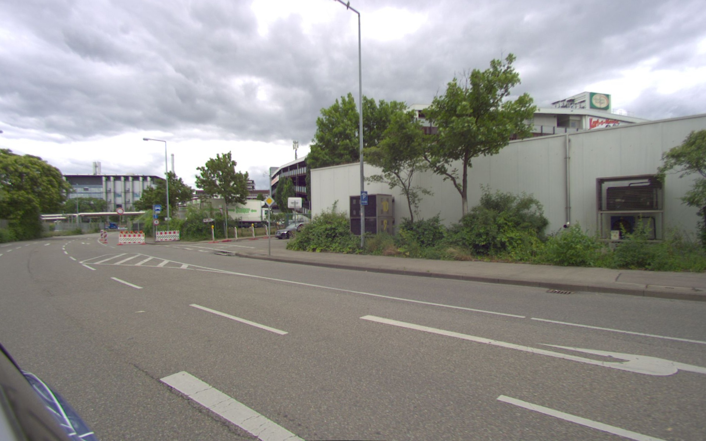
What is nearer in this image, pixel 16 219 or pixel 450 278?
pixel 450 278

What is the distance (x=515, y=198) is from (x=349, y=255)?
7101mm

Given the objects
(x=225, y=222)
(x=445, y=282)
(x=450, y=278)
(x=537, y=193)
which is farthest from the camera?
(x=225, y=222)

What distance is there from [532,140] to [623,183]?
11.5ft

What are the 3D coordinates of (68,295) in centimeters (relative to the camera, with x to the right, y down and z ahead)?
(-611, 162, 803)

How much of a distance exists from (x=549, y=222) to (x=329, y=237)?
10011 millimetres

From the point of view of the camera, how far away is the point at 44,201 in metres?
50.9

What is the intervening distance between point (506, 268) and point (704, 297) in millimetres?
4293

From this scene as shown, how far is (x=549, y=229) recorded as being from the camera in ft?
47.7

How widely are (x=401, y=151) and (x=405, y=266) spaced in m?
4.46

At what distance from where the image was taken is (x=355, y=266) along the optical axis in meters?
13.1

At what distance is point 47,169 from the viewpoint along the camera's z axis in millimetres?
51261

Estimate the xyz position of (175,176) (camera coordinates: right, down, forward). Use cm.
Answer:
(-2228, -537, 4747)

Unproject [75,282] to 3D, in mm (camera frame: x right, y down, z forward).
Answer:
(-7353, 1674, 9934)

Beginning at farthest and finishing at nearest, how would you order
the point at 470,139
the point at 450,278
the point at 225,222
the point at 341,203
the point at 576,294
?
1. the point at 225,222
2. the point at 341,203
3. the point at 470,139
4. the point at 450,278
5. the point at 576,294

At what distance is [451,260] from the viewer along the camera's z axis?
13.1 metres

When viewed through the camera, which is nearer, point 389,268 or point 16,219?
point 389,268

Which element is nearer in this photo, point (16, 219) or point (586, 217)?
point (586, 217)

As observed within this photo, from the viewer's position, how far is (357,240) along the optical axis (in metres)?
17.6

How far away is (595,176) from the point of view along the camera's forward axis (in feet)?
44.5

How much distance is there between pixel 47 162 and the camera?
175 ft

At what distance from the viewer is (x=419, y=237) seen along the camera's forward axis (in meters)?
15.7

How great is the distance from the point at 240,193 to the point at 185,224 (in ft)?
22.1
